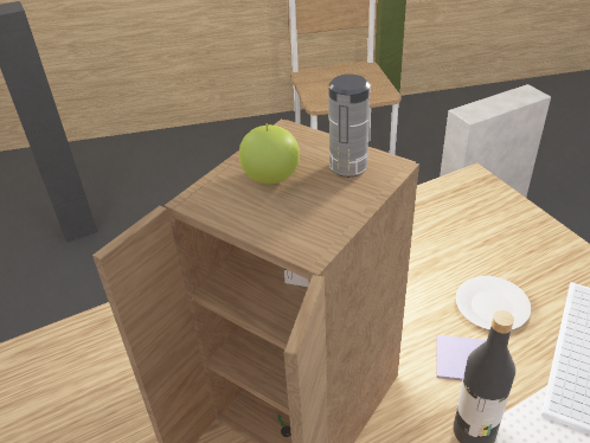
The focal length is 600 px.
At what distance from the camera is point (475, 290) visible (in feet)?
4.29

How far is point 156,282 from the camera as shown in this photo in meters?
0.83

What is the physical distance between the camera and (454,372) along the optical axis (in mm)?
1149

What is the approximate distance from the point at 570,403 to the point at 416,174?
56.1 cm

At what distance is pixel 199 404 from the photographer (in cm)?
103.9

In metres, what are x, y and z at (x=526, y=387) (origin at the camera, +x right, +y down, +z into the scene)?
(0.439, 0.315, 1.123)

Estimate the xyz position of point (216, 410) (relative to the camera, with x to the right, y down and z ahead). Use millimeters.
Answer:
(-140, 337, 1085)

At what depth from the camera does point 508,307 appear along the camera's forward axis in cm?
127.1

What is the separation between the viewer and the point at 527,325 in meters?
1.24

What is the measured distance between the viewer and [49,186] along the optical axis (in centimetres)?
250.4

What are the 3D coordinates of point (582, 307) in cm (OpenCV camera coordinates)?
(60.7, 18.1, 124.1)

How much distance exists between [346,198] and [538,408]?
1.999 ft

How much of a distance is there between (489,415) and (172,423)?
0.51 meters

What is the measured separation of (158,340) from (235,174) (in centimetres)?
26.4

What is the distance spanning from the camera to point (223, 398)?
3.569 feet

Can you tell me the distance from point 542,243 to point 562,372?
393mm

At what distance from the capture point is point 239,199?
798mm
